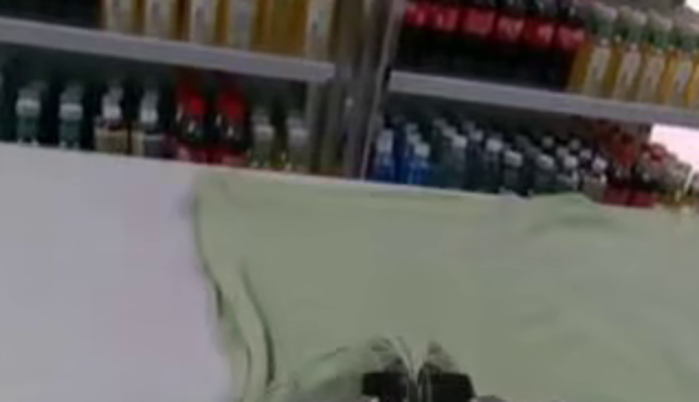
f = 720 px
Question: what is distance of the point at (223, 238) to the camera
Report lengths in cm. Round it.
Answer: The point at (223, 238) sits about 50 centimetres away.

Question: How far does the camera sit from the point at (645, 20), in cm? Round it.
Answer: It's 153 centimetres away.

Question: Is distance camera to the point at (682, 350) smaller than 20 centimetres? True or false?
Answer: false

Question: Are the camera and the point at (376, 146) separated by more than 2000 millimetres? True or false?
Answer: false

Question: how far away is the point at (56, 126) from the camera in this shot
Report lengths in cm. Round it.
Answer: The depth is 139 centimetres.

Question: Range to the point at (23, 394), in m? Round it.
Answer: 0.33 metres, roughly.

